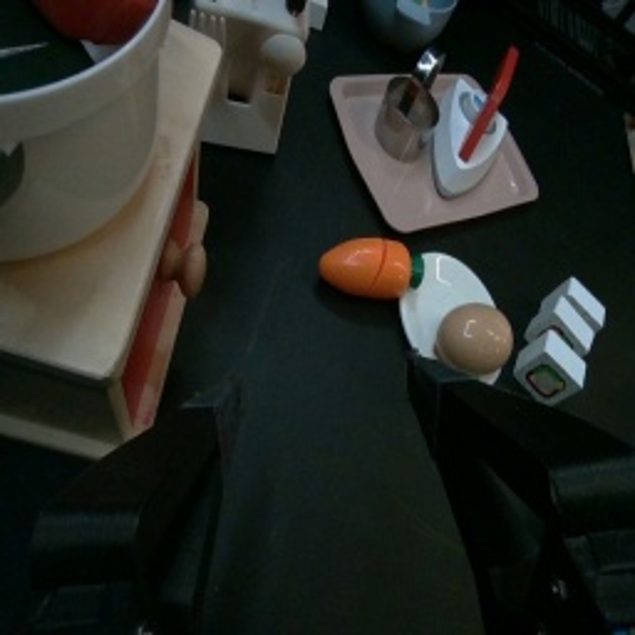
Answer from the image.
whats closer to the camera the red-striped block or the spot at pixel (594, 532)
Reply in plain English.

I can't answer that: there isn't a red-striped block in the photo.

